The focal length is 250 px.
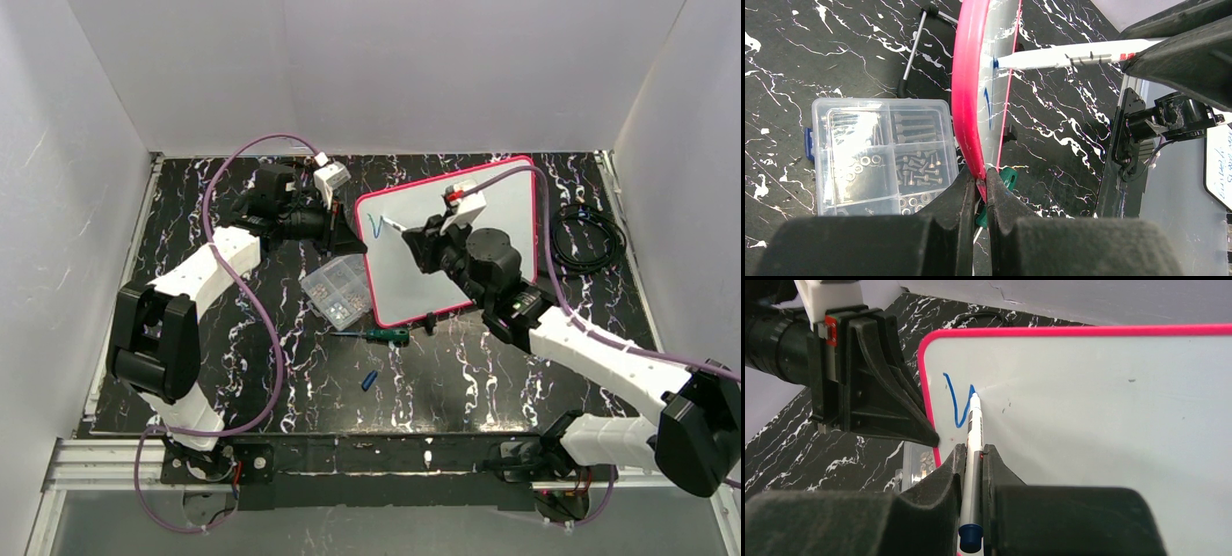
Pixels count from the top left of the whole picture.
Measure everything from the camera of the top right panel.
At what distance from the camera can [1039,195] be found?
0.378m

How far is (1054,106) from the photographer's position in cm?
43.9

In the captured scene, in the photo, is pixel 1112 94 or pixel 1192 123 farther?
pixel 1112 94

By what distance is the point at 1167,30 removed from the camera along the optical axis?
0.120 metres

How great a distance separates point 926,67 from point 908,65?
0.078 feet

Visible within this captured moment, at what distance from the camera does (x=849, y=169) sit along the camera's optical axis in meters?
0.221

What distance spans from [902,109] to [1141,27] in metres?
0.211

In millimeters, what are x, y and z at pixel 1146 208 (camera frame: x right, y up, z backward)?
(337, -141, -509)

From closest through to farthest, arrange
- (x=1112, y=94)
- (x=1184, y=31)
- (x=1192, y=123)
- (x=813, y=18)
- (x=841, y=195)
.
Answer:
1. (x=1184, y=31)
2. (x=841, y=195)
3. (x=813, y=18)
4. (x=1192, y=123)
5. (x=1112, y=94)

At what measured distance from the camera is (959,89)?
3.26 inches

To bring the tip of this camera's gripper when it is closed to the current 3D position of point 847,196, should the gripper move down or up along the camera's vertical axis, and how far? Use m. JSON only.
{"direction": "down", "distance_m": 0.031}

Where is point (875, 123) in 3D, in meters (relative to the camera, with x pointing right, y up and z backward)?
(-0.106, 0.017, -0.241)

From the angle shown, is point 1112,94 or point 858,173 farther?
point 1112,94

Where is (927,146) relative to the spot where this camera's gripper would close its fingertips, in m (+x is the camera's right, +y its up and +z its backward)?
(-0.057, 0.011, -0.111)

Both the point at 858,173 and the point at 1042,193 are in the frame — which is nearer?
the point at 858,173

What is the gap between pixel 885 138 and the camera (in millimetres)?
243

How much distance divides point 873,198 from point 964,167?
0.453 ft

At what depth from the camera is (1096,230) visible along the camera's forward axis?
0.032m

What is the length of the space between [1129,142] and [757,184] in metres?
0.590

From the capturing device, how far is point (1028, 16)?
458 mm

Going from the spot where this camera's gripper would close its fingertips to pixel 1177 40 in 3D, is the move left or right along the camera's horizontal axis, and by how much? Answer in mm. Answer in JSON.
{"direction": "right", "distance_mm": 91}

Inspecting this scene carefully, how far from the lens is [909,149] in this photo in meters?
0.252

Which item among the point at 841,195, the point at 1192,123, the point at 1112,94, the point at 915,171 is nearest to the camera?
the point at 841,195

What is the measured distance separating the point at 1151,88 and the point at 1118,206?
0.345 meters

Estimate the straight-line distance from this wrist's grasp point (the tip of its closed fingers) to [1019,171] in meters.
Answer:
0.229

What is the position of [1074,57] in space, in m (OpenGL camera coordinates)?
(0.042, 0.039, -0.115)

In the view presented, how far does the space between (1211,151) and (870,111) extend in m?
0.936
